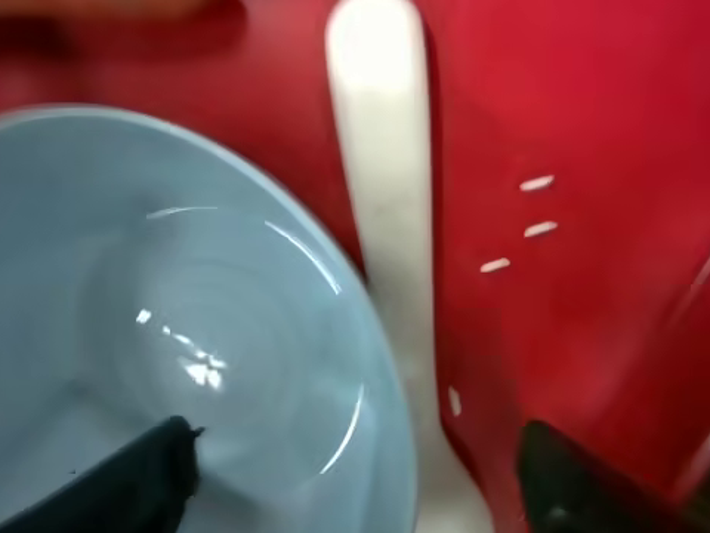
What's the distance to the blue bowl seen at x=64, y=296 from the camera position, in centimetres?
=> 12.0cm or so.
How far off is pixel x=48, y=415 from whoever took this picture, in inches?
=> Close to 4.9in.
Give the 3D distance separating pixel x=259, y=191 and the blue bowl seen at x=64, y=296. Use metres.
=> That's roughly 0.056m.
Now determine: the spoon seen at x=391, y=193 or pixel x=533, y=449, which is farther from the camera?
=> The spoon seen at x=391, y=193.
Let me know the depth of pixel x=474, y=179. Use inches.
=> Roughly 4.5in from the viewpoint.
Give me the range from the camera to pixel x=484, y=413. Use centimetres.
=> I'd say 12.1cm.
